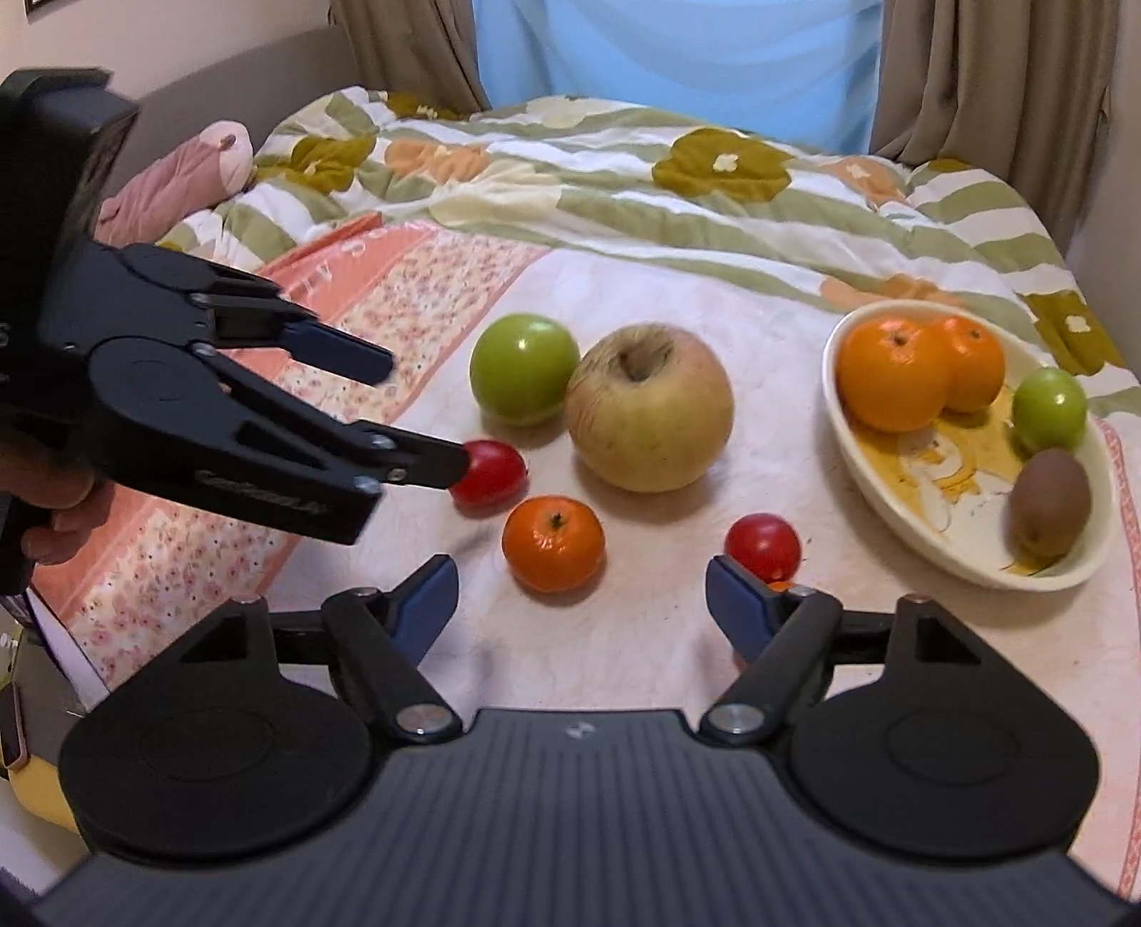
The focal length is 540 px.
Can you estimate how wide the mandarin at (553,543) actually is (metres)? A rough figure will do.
About 0.04 m.
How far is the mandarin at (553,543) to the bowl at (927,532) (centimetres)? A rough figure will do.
It comes to 15 cm.
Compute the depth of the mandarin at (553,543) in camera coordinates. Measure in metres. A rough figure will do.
I'd say 0.20 m.
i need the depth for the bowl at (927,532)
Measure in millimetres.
177 mm or so.
